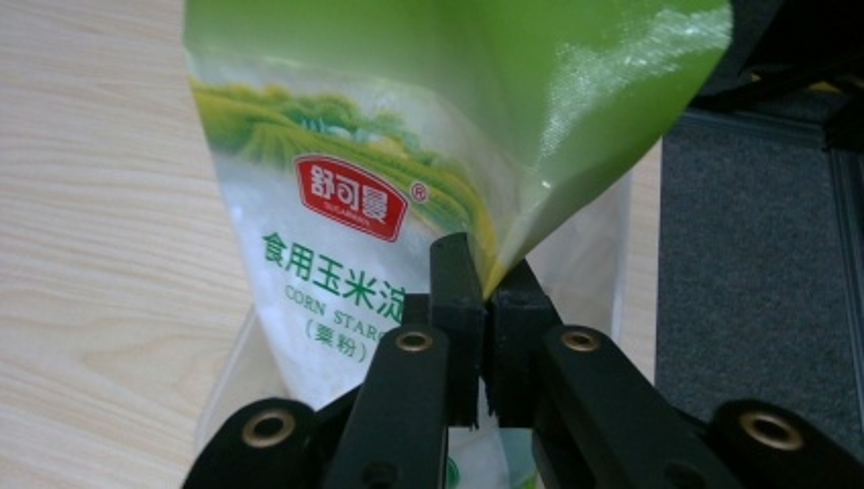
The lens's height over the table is 9 inches.
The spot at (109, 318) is 0 inches above the table.
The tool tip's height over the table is 5 inches.
